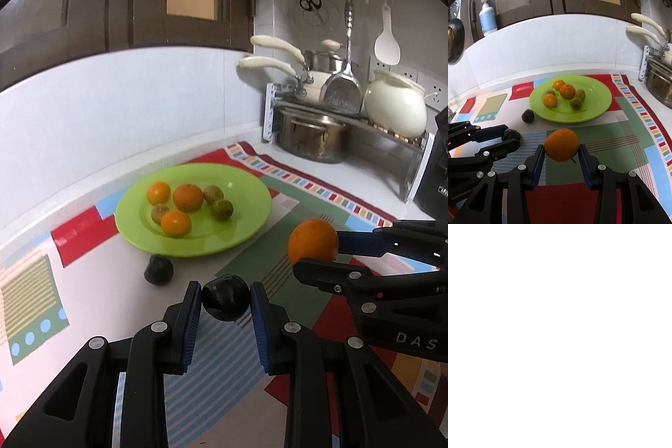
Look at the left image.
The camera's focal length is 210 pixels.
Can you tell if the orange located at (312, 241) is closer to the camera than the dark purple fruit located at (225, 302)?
no
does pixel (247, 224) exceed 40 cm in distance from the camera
no
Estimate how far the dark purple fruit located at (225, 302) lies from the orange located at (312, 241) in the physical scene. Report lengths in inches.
2.9 in
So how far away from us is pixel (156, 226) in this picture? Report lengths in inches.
10.1 in
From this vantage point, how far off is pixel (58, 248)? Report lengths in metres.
0.232 m
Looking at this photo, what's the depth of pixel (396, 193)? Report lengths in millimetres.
362 mm
